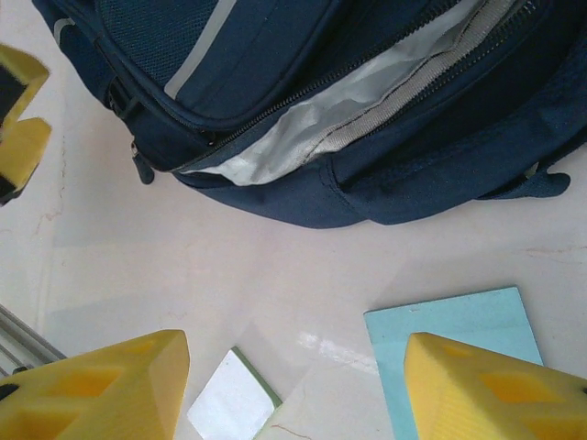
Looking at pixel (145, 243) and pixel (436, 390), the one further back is pixel (145, 243).
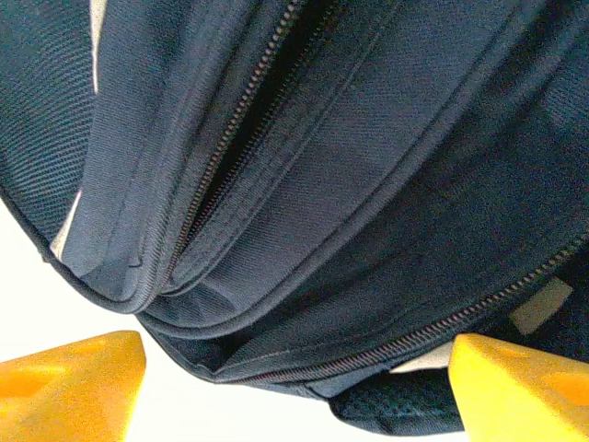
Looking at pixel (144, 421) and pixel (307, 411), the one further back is pixel (144, 421).
